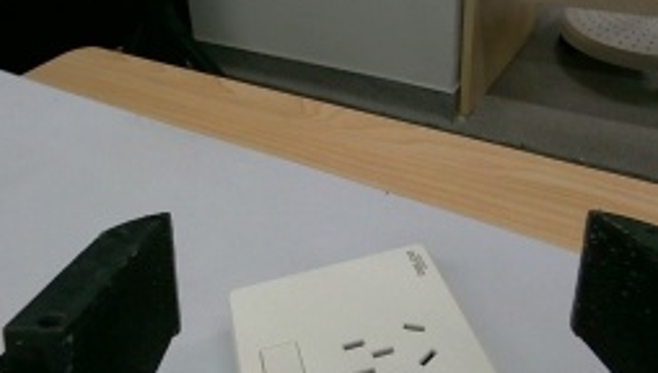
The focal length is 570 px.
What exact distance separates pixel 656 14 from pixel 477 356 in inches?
50.72

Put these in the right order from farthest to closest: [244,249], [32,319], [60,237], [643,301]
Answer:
[60,237] → [244,249] → [643,301] → [32,319]

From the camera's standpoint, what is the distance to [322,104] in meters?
0.433

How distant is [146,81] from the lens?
0.491 m

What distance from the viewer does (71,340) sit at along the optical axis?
68mm

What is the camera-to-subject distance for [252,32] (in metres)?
1.754

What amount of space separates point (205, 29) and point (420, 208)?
1.687 meters

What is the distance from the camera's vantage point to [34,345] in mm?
67

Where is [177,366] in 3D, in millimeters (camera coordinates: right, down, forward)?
(-63, 75, 231)

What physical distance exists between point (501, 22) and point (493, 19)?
74 mm

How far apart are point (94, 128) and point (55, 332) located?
359mm

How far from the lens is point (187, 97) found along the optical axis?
1.517 ft

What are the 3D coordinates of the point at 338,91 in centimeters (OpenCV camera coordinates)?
(2.7, -27.7, 167.8)

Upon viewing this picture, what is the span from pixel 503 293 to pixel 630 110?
4.819 feet

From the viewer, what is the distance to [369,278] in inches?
8.90

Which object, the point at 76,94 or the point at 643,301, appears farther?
the point at 76,94

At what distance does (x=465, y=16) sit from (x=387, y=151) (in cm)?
112.8

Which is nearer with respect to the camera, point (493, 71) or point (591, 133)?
point (591, 133)

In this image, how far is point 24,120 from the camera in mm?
415

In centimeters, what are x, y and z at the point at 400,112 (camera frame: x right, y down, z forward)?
(19.9, -20.5, 158.9)

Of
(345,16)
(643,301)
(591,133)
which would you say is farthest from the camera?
(345,16)

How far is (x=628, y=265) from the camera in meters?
0.093

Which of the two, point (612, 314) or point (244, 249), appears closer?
point (612, 314)
